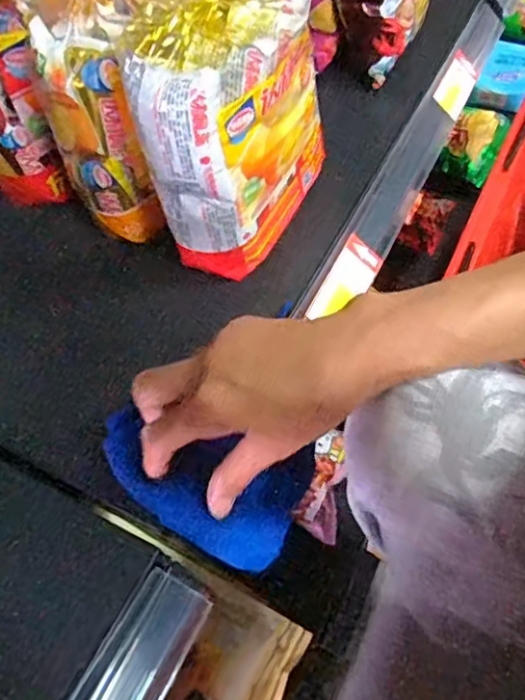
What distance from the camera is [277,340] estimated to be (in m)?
0.356

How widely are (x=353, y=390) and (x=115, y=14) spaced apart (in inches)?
11.96

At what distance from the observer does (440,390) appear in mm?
340

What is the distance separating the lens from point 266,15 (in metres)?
0.391

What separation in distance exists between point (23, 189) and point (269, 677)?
494 millimetres

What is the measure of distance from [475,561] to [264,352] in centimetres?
16.4

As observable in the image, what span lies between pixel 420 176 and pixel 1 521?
70.1cm

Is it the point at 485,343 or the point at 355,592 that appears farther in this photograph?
the point at 355,592

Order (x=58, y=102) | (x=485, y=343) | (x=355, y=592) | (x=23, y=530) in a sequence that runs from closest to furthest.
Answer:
(x=485, y=343) → (x=58, y=102) → (x=23, y=530) → (x=355, y=592)

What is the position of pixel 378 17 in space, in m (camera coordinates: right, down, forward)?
(0.112, -0.324, 0.544)

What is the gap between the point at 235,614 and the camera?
61.6cm

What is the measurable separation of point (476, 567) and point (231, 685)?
34.3cm

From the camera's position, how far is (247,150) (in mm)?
403

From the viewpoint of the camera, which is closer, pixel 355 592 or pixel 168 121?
pixel 168 121

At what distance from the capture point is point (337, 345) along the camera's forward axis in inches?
13.45

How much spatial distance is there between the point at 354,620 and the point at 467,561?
1.158 feet

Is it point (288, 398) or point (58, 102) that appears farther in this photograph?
point (58, 102)

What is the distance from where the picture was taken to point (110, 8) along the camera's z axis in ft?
1.323

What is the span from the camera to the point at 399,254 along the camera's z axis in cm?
85.2

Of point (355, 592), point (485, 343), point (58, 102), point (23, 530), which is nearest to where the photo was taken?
point (485, 343)

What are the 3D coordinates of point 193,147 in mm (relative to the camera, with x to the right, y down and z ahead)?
(-43, -128, 372)

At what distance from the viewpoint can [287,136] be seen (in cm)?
45.0

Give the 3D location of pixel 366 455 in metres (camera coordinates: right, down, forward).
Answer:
(0.061, 0.059, 0.354)
